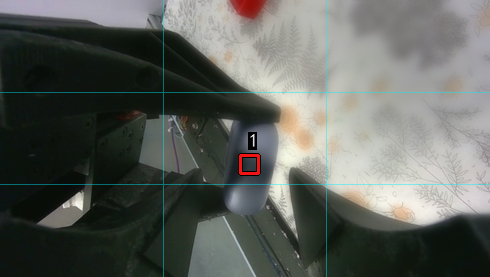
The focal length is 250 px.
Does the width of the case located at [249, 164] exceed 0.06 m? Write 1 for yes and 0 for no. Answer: 0
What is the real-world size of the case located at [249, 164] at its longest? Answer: Judging from the image, the case located at [249, 164] is about 0.05 m long.
